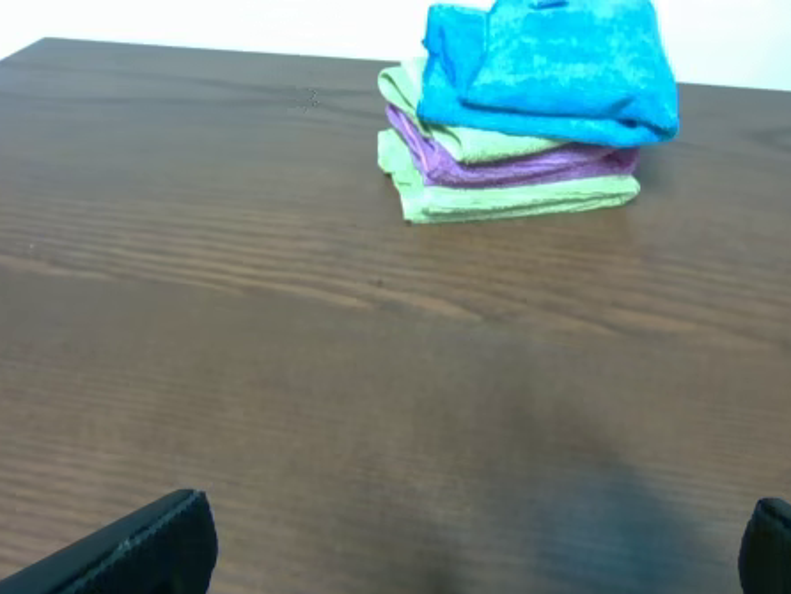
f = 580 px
Query: What is the Euclidean distance from the gripper fingertips to the bright blue cloth at (550, 71)? Round it. Tell me briefly.
Result: 29 cm away.
Query: Work out how much the end effector should move sideways and vertically to point at the purple cloth at (573, 160). Round it. Answer in a sentence.
Result: It needs 6 cm to the right and 0 cm up.
Query: How deep is the purple cloth at (573, 160) relative to the fingertips, in the gripper's pointing direction? Round it. Tell me briefly.
Result: About 30 cm.
